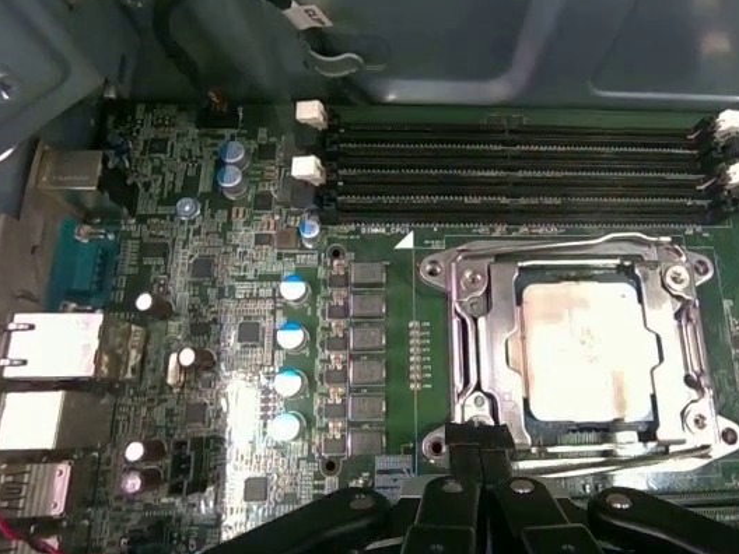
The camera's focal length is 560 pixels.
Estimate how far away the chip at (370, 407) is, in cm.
17.1
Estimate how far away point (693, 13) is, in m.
0.167
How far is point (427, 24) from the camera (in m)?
0.174
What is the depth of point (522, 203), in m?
0.198
